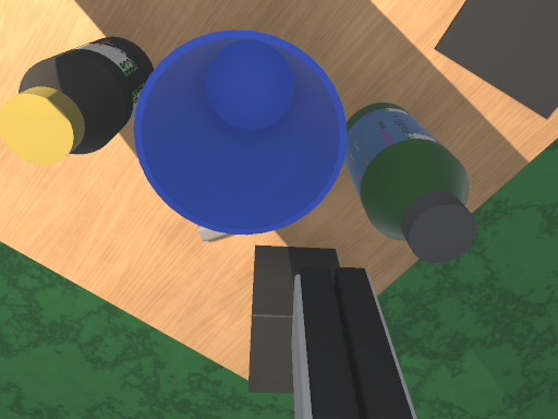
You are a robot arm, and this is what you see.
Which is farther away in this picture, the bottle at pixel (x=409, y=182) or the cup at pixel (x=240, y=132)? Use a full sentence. Comparing how far the bottle at pixel (x=409, y=182) and the cup at pixel (x=240, y=132) are from the camera, the farther is the cup.
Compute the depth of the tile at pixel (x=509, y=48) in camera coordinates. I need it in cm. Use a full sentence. From where the picture was taken, the tile at pixel (x=509, y=48) is about 28.2 centimeters away.
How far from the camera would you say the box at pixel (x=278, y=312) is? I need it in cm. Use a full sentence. The distance between the camera and the box at pixel (x=278, y=312) comes out to 27.7 centimeters.
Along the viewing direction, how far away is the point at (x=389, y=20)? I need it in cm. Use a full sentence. The point at (x=389, y=20) appears at a camera distance of 27.5 centimeters.
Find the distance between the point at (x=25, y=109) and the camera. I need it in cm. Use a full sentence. The point at (x=25, y=109) has a depth from the camera of 17.9 centimeters.
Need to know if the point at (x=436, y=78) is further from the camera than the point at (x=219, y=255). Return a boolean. false
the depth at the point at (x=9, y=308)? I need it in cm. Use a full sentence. The point at (x=9, y=308) appears at a camera distance of 137.9 centimeters.
